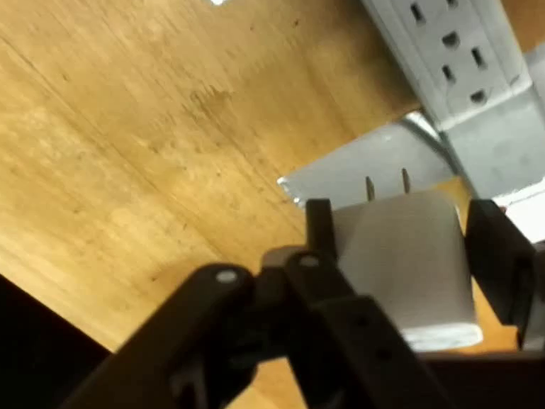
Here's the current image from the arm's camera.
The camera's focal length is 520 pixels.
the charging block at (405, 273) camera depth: 151mm.
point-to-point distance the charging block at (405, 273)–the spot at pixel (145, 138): 180mm.
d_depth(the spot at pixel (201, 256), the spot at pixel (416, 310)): 193mm.
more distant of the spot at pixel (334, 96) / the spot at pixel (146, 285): The spot at pixel (146, 285).
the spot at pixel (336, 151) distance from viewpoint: 274mm.
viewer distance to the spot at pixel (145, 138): 285mm.
